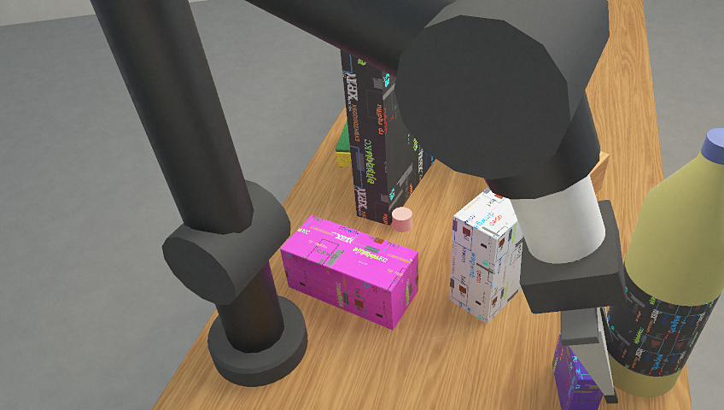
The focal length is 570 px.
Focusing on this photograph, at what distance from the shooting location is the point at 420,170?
932 millimetres

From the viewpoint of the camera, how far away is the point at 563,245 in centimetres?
35.1

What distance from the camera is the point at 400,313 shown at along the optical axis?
72.7 centimetres

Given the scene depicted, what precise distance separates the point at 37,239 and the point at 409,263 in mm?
1725

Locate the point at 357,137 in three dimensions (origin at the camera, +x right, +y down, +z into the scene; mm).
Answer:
(-6, -93, 788)

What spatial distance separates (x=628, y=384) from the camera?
0.625 metres

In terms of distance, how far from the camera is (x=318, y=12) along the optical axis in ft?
1.045

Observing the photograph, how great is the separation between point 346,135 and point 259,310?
447 mm

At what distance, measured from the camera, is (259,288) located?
0.611 m

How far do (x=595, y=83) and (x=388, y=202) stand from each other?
582 millimetres

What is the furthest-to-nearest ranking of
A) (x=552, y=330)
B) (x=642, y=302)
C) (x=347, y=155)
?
(x=347, y=155)
(x=552, y=330)
(x=642, y=302)

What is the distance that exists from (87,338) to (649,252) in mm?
1552

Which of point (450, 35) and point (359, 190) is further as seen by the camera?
point (359, 190)

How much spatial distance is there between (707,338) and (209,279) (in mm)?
1418

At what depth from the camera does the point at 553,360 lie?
2.162ft

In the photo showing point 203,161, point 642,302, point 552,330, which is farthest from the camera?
point 552,330

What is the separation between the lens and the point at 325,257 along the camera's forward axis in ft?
2.367

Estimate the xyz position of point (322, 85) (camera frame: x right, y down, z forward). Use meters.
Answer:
(-0.184, -0.553, 2.657)

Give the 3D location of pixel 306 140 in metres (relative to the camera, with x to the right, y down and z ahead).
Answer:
(-0.223, -0.261, 2.318)

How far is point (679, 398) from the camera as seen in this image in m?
0.625

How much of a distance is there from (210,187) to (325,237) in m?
0.258

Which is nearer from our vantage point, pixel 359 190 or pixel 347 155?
pixel 359 190

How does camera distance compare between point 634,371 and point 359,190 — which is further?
point 359,190
